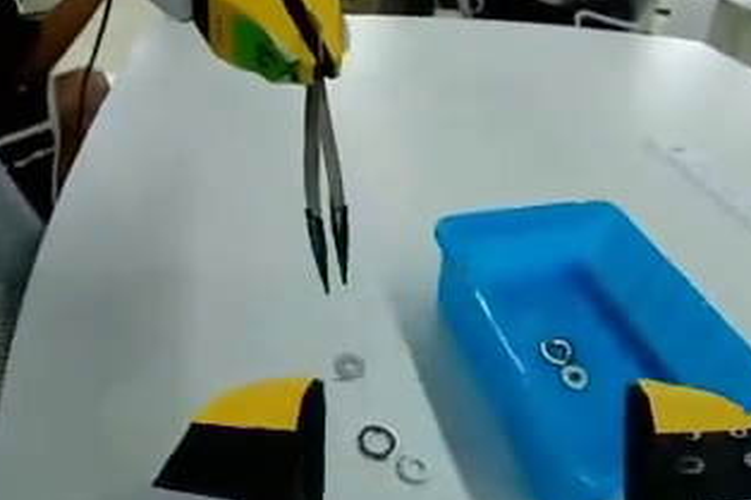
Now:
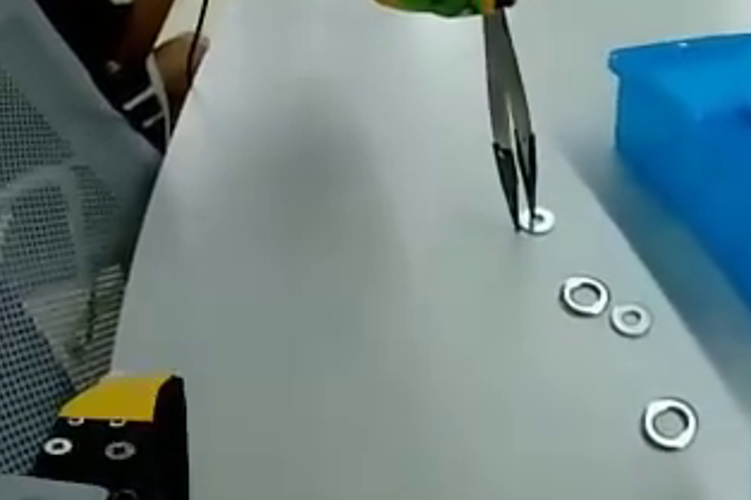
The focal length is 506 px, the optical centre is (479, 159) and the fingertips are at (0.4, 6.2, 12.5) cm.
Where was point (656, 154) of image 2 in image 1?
[465, 322]
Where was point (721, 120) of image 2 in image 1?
[544, 283]
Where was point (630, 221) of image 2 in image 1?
[433, 378]
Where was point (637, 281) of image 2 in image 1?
[427, 435]
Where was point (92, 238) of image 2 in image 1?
out of view
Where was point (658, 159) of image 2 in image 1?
[466, 327]
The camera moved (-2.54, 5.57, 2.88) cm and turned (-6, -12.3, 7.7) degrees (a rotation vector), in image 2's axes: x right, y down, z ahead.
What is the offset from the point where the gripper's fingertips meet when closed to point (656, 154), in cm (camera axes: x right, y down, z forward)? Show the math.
Match in image 1: (465, 322)
Lens distortion: small
Without the rotation = (465, 322) rotated by (6, 12.3, -7.7) degrees = (592, 261)
Parallax in y = 261 - 154 = 107 px
Pixels from centre = 261 - 159 = 102 px
Depth = (focal length * move down - pixels from centre * move ahead) / parallax = (506 * 5.57 - 102 * 2.88) / 107 = (2818.42 - 293.76) / 107 = 2524.66 / 107 = 23.6 cm
Right of the camera ≈ 8.6 cm
Down from the camera ≈ -0.2 cm
Offset = (right, down, depth) - fingertips = (8.6, -0.2, 23.6) - (0.4, 6.2, 12.5) = (8.2, -6.4, 11.1) cm
Between the fingers? no
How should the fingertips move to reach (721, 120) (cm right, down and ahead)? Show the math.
Match in image 1: (544, 283)
Lens distortion: large, but it has little effect on this depth
Without the rotation = (544, 283) rotated by (6, 12.3, -7.7) degrees = (670, 216)
Parallax in y = 216 - 120 = 96 px
Pixels from centre = 216 - 159 = 57 px
Depth = (focal length * move down - pixels from centre * move ahead) / parallax = (506 * 5.57 - 57 * 2.88) / 96 = (2818.42 - 164.16) / 96 = 2654.26 / 96 = 27.6 cm
Right of the camera ≈ 14.3 cm
Down from the camera ≈ -2.3 cm
Offset = (right, down, depth) - fingertips = (14.3, -2.3, 27.6) - (0.4, 6.2, 12.5) = (13.9, -8.5, 15.1) cm
Between the fingers? no
